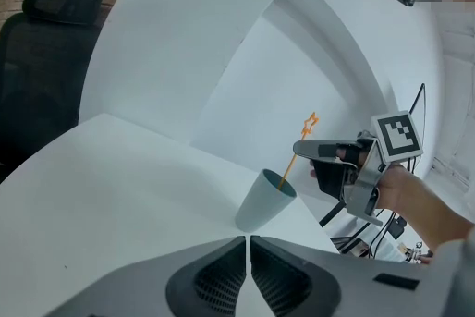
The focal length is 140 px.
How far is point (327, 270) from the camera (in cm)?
5.3
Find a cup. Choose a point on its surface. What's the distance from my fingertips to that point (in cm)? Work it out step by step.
Where the fingertips would meet: pixel (255, 234), depth ~ 11.0 cm
Cup: pixel (264, 201), depth ~ 22.9 cm
Forward = object depth - fingertip depth = 22.9 - 11.0 = 11.9 cm
Right of the fingertips ~ 2.3 cm
Down from the fingertips ~ -0.2 cm
Distance = sqrt(forward**2 + right**2 + down**2) = sqrt(11.9**2 + 2.3**2 + (-0.2)**2) = 12.1 cm
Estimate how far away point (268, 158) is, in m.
0.767
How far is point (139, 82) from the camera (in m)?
0.297
